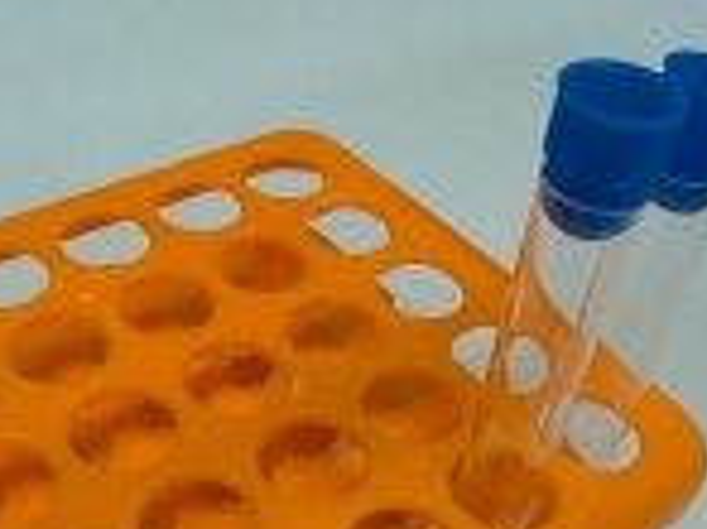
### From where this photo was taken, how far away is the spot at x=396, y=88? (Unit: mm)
364 millimeters

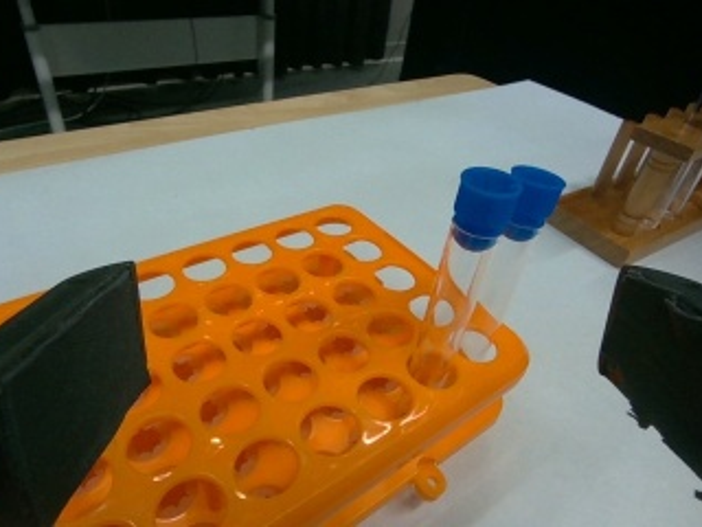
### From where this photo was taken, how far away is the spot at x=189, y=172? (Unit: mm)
348 millimeters

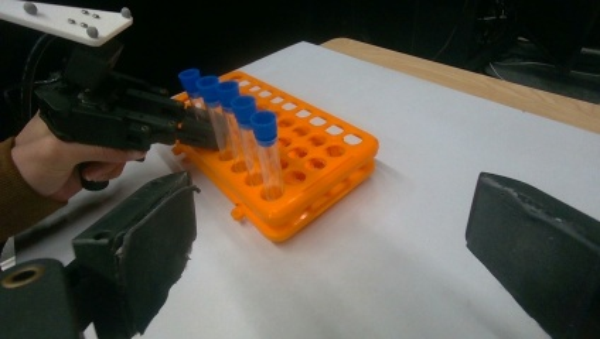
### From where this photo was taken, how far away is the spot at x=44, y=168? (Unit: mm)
241 millimeters

